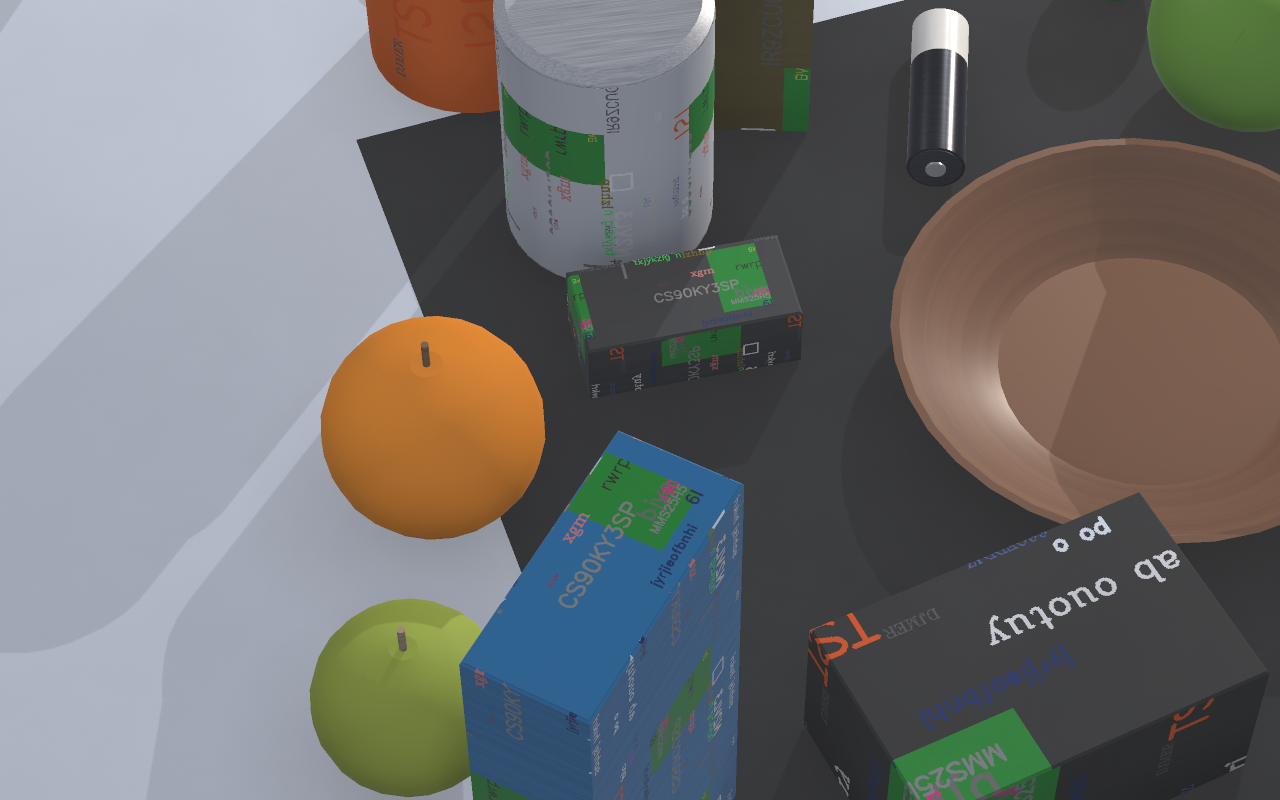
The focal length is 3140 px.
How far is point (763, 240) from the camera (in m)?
1.09
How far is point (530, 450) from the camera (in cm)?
101.5
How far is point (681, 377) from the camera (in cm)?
108.1
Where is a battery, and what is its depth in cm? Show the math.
Position in the image: (938, 98)
Edge pixels: (909, 96), (966, 98)
Apparent span = sqrt((966 - 909)^2 + (98 - 96)^2) = 57 px
True span ≈ 2.1 cm
Distance from the camera = focal length * true span / apparent span = 3140 * 2.1 / 57 = 115.7 cm
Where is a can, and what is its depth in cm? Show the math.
Position in the image: (606, 127)
Edge pixels: (502, 139), (713, 139)
Apparent span = 713 - 502 = 211 px
True span ≈ 7.2 cm
Distance from the camera = focal length * true span / apparent span = 3140 * 7.2 / 211 = 107.1 cm
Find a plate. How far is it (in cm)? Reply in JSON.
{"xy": [1105, 333], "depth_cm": 108.9}
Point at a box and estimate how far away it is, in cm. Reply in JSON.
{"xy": [617, 643], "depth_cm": 82.0}
